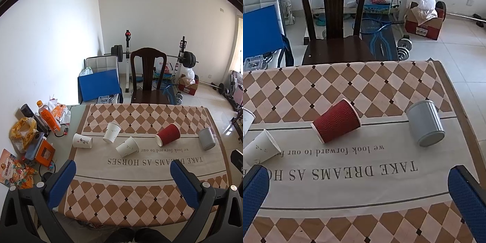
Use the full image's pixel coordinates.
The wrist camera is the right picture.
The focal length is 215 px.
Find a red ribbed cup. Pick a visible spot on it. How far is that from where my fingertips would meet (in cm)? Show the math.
Where the fingertips would meet: at (360, 164), depth: about 12.9 cm
Red ribbed cup: at (337, 119), depth: about 51.8 cm
Forward = object depth - fingertip depth = 51.8 - 12.9 = 38.9 cm
Right of the fingertips: about -5.3 cm
Down from the fingertips: about -0.2 cm
Distance = sqrt(forward^2 + right^2 + down^2) = sqrt(38.9^2 + (-5.3)^2 + (-0.2)^2) = 39.3 cm
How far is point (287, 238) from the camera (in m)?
0.396
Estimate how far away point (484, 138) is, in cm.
138.3
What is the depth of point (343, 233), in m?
0.413
